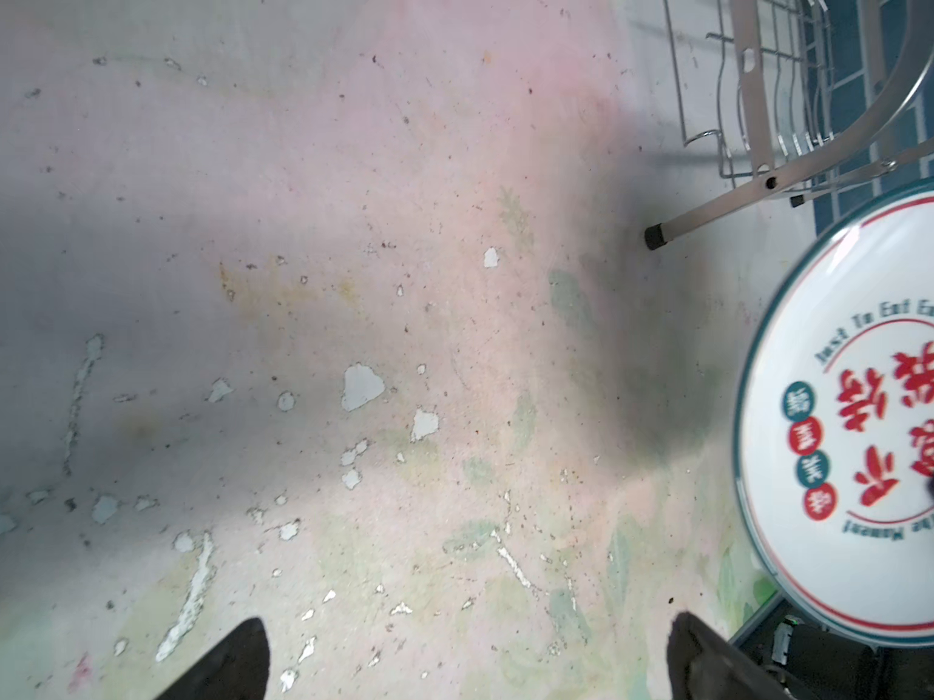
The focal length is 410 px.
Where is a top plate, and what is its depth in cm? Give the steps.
Pixel: (900, 372)
Edges: (898, 190), (898, 645)
Size in pixels = 645 − 190 = 455 px
Physical size ≈ 19.2 cm
Depth = focal length × physical size / size in pixels = 410 × 19.2 / 455 = 17.3 cm
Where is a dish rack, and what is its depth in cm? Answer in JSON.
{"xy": [791, 74], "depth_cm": 47.7}
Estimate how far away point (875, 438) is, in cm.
19.3
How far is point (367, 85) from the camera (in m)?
0.183
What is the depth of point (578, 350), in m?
0.255
